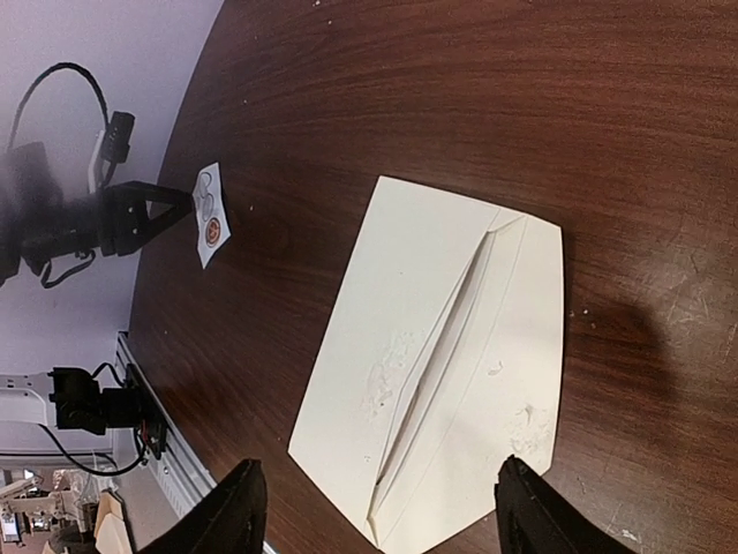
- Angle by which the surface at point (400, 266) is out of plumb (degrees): 89°
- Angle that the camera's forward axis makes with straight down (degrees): 41°
